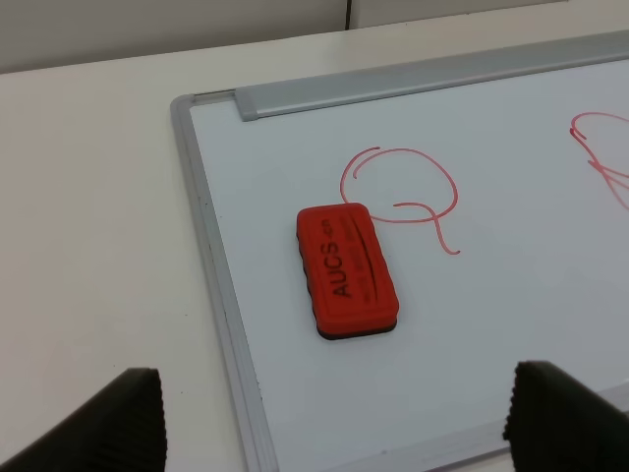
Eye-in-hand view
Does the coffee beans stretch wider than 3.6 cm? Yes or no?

not in this picture

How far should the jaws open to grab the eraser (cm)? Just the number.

5.9

